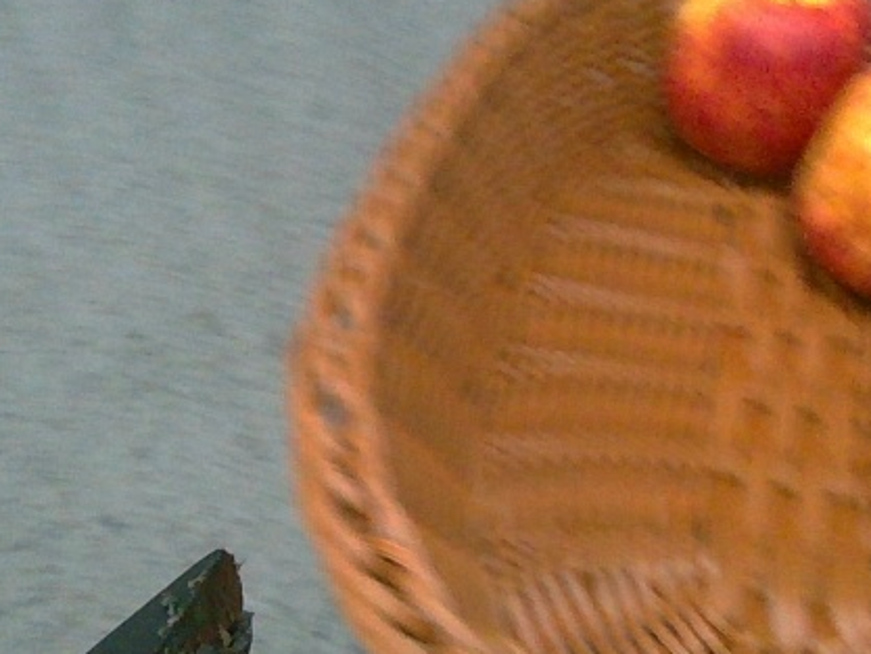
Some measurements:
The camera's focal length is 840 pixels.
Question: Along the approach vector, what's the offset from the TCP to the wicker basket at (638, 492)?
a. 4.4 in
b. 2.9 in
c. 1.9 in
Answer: a

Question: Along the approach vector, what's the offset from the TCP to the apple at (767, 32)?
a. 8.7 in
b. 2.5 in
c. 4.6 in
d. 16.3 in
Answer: a

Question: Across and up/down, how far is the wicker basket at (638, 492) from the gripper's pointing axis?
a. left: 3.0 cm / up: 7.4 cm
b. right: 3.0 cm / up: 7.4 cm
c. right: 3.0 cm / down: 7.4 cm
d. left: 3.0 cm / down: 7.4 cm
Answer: c

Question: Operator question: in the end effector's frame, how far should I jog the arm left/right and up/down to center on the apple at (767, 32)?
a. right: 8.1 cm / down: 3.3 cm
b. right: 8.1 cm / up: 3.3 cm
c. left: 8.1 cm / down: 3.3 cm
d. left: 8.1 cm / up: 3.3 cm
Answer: b

